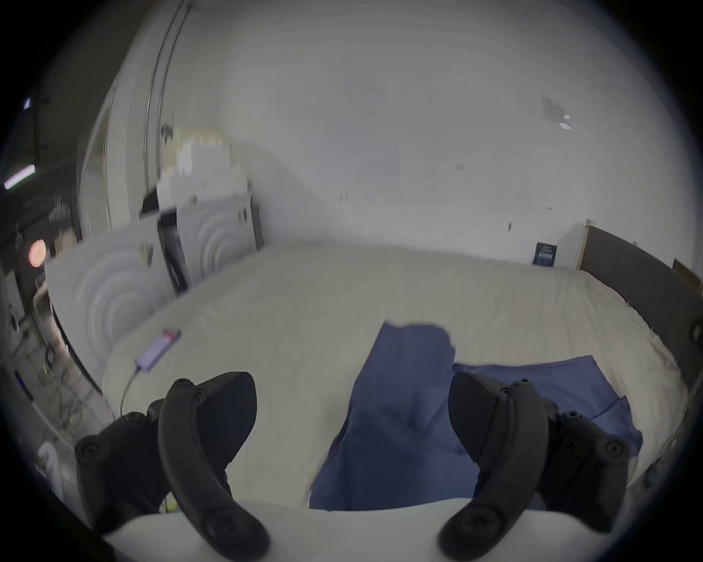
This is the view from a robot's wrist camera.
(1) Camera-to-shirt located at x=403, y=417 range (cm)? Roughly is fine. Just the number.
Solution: 26
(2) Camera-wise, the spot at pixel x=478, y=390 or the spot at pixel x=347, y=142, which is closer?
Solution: spot at pixel x=478, y=390
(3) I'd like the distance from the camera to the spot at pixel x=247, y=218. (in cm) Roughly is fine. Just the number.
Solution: 117
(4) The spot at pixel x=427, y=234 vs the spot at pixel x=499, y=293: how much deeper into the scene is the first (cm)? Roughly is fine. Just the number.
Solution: 49
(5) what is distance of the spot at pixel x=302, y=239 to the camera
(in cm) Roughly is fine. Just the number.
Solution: 134
